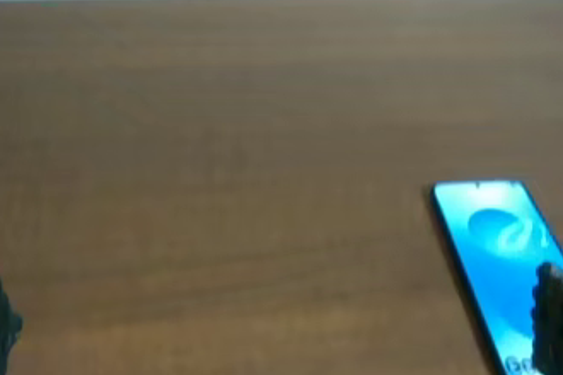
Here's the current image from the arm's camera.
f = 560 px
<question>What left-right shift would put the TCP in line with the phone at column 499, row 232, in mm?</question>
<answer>right 158</answer>
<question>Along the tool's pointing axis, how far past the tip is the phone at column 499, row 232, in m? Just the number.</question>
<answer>0.245</answer>
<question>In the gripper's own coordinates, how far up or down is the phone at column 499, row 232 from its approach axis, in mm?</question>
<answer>down 182</answer>
